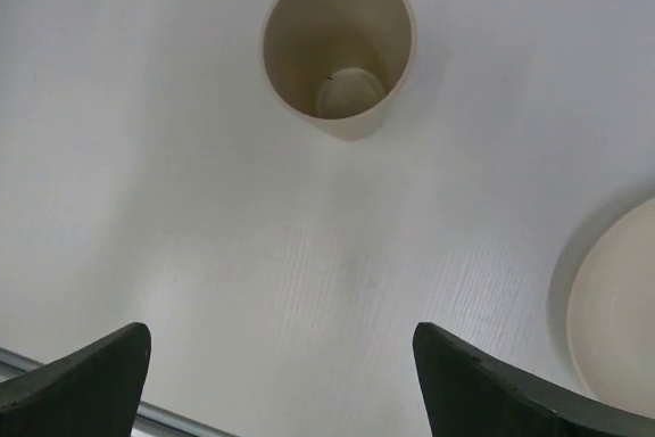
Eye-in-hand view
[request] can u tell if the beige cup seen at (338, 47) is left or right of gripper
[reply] Right.
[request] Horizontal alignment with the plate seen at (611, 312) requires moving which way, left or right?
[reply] Right.
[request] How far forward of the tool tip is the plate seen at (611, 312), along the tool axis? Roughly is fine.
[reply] 0.11 m.
